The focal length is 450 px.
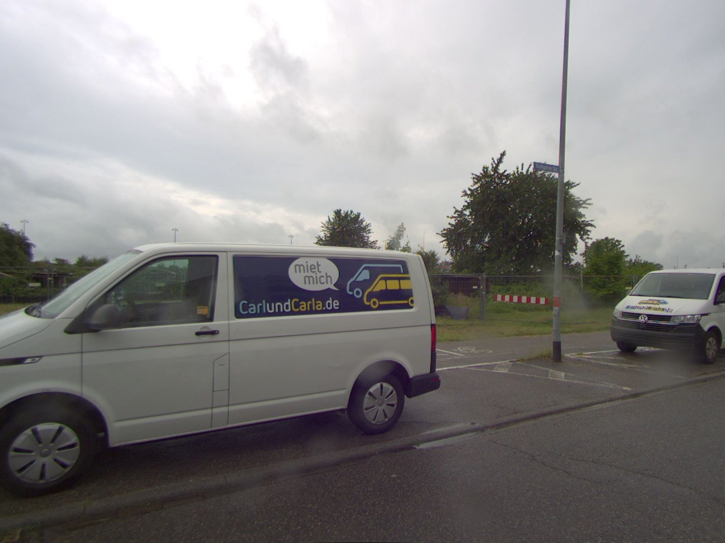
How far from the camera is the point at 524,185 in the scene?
3622 centimetres

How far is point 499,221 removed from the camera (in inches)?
1474

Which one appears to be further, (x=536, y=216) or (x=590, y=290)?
(x=536, y=216)

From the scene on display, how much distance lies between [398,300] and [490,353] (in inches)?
200

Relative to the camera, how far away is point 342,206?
74.7 meters

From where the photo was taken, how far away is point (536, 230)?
121ft

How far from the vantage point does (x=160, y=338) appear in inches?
146

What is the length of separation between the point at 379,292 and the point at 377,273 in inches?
8.4

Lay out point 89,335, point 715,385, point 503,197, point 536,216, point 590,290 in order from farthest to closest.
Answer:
point 503,197 > point 536,216 > point 590,290 > point 715,385 > point 89,335

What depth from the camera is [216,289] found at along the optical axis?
4.02 meters

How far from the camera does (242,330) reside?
4.07 meters

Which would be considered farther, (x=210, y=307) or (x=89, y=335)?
(x=210, y=307)

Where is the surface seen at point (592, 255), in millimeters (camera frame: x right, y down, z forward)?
(15414, -1031, 29895)

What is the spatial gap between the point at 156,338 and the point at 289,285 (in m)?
1.26

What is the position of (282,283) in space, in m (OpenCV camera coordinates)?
(-0.78, 0.12, 4.35)

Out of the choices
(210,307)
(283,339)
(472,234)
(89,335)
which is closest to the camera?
(89,335)

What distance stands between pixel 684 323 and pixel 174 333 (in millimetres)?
9797

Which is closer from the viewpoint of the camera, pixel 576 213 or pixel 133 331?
pixel 133 331

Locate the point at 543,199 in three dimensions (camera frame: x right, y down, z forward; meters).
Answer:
(14.29, -5.44, 35.12)

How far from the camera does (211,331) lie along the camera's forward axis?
3947 millimetres

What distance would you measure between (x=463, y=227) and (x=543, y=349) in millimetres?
34741

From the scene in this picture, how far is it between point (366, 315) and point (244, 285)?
132 cm

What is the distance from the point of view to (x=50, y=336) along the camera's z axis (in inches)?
133
